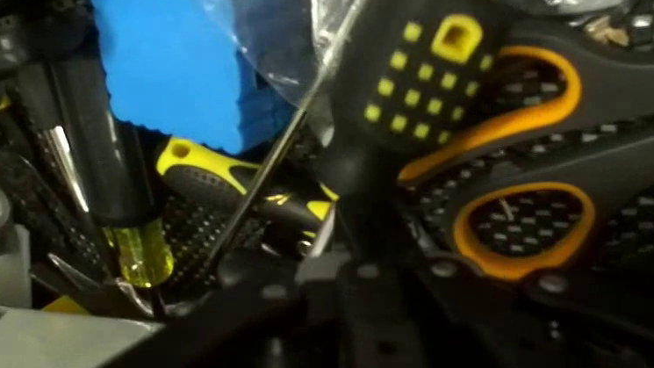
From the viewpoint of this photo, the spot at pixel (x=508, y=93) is 19.8 cm away.
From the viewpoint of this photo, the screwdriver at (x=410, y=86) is 16.8 cm away.
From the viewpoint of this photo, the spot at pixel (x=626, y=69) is 17.3 cm away.
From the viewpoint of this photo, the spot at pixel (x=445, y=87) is 16.9 cm away.
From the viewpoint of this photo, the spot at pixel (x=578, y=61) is 17.7 cm away.
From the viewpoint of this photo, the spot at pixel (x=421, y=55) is 16.4 cm away.
